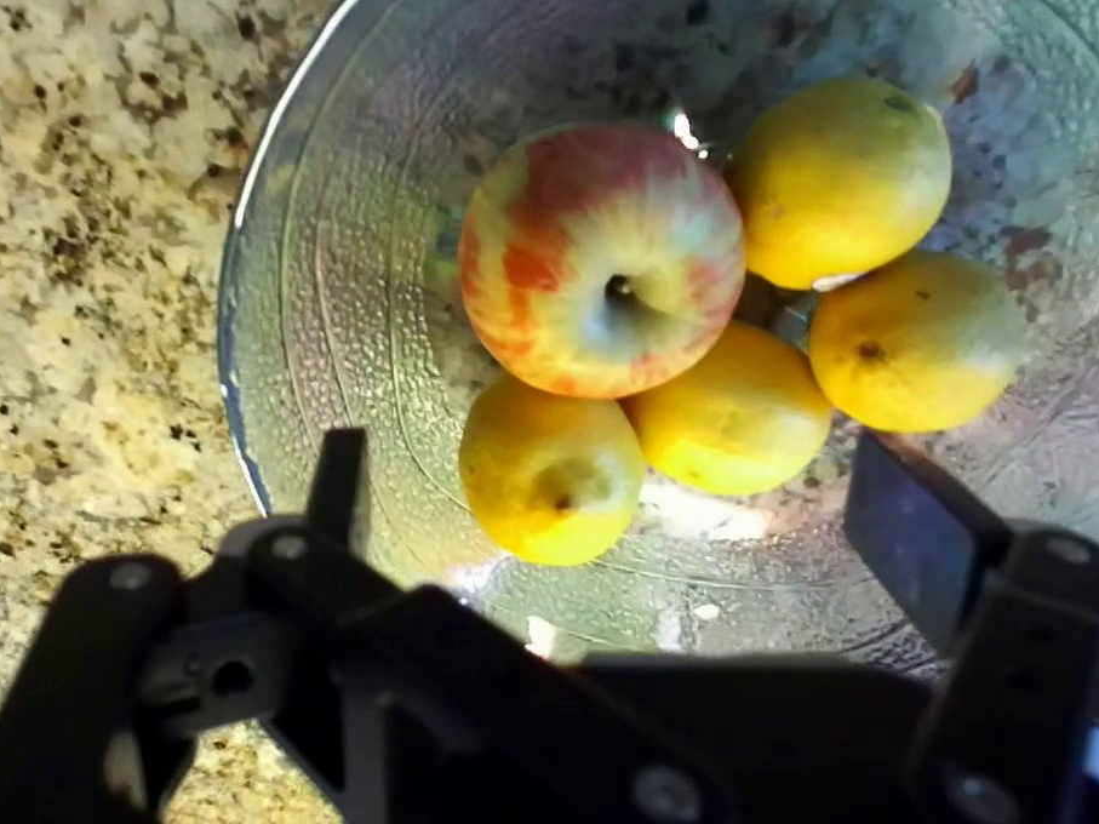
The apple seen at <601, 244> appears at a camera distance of 23 cm.
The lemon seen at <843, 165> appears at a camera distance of 24 cm.
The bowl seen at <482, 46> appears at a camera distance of 26 cm.
